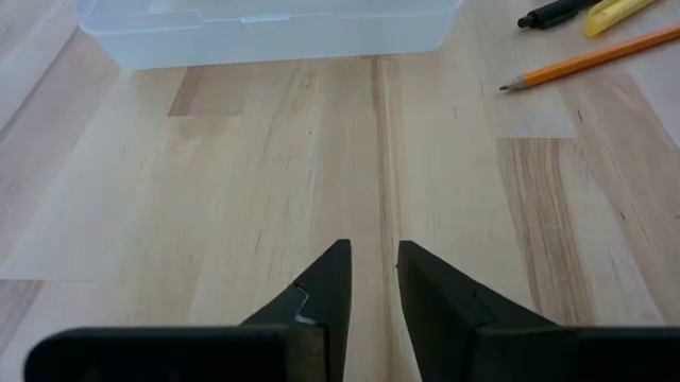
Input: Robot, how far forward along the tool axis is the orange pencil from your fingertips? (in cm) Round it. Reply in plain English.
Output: 13 cm along the approach axis.
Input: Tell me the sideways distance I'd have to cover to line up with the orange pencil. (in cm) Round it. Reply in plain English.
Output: Best guess: 16 cm to the right.
